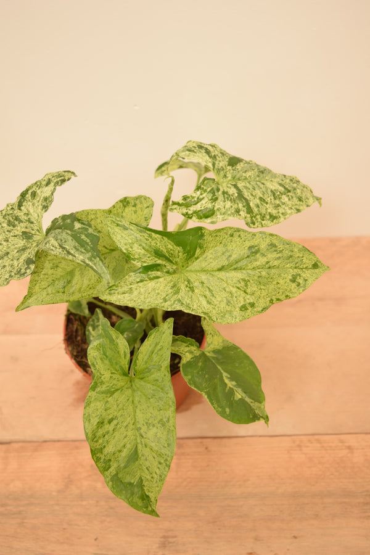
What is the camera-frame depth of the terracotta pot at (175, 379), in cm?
68.4
